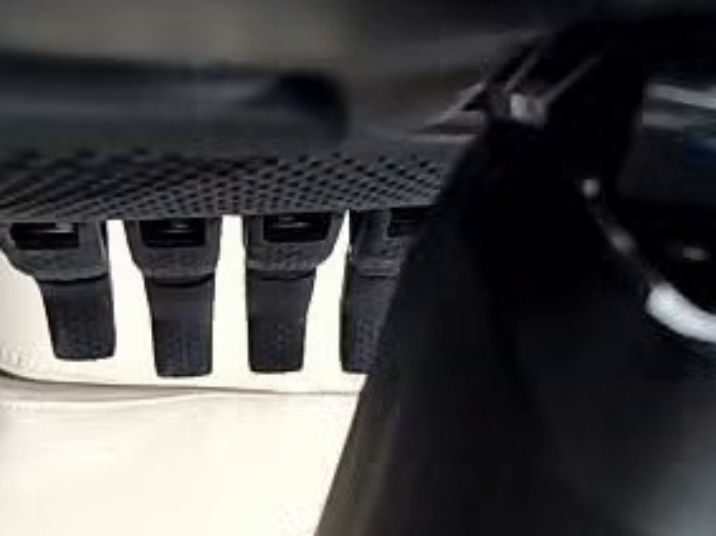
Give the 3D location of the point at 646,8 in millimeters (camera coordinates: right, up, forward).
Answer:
(20, 19, 60)

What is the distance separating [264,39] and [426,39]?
0.012 meters

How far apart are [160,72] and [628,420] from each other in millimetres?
43

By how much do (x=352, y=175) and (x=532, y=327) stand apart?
1.75 inches

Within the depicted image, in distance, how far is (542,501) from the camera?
0.062m

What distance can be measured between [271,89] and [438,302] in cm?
2.3

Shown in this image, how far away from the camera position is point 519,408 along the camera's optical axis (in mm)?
62

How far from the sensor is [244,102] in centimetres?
6.1

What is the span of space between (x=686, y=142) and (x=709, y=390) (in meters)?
0.017

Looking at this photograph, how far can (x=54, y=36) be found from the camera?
0.176ft

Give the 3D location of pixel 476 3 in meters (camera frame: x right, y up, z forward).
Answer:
(0.008, 0.019, 0.058)

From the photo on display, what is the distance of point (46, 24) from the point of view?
0.053m

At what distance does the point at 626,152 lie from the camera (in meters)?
0.058

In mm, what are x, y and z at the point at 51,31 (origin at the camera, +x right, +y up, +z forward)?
(-22, 17, 53)

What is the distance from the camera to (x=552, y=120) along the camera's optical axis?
0.064 metres

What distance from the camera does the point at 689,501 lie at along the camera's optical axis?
5.8cm

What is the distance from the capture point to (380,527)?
7.3 cm

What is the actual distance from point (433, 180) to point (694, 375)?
0.053 m
